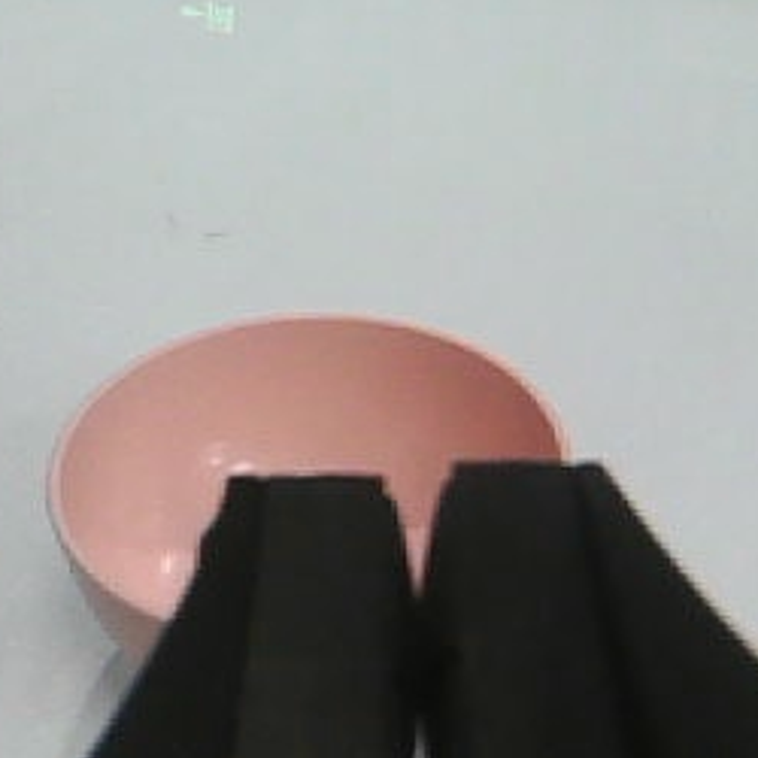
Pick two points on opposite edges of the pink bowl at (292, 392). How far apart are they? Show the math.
Real span ≈ 13.5 cm
Opposite edges: (59, 528), (526, 386)
Apparent span = √((526 - 59)² + (528 - 386)²) = 488 px
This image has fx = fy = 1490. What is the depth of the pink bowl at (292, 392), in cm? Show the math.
Distance = focal length × real span / apparent span = 1490 × 13.5 / 488 = 41.2 cm
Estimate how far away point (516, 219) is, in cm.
62.7
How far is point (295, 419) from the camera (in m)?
0.439
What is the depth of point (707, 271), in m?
0.593
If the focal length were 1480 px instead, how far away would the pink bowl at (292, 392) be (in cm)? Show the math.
Distance = focal length × real span / apparent span = 1480 × 13.5 / 488 = 40.9 cm
